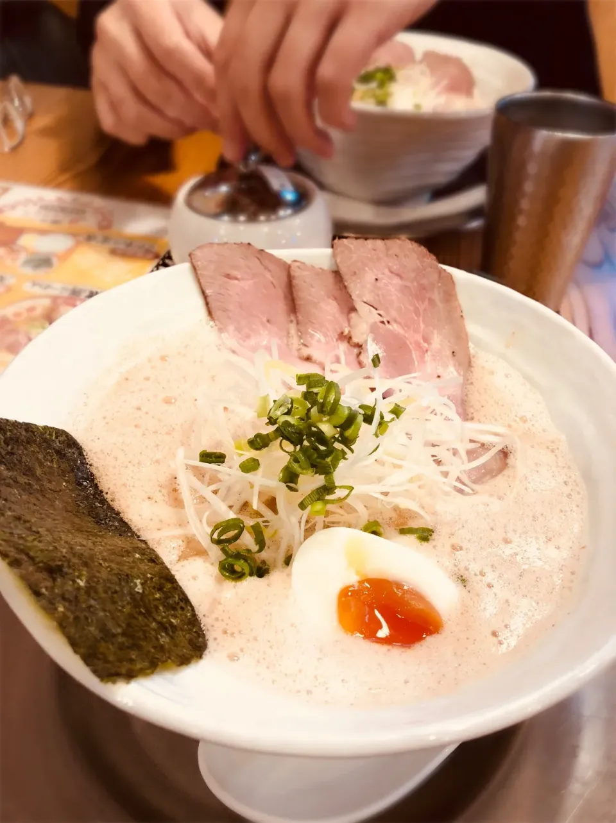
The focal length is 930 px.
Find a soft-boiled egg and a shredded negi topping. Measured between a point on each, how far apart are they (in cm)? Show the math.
Soft-boiled egg: at (371, 587), depth ≈ 28.9 cm
Shredded negi topping: at (325, 461), depth ≈ 30.1 cm
Difference across the image ≈ 4.1 cm
Depth difference = 30.1 − 28.9 = 1.2 cm
Distance = √(difference across the image² + depth difference²) = √(4.1² + 1.2²) = 4.3 cm
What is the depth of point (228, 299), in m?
0.388
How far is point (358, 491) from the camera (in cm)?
30.9
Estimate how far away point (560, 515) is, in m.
0.314
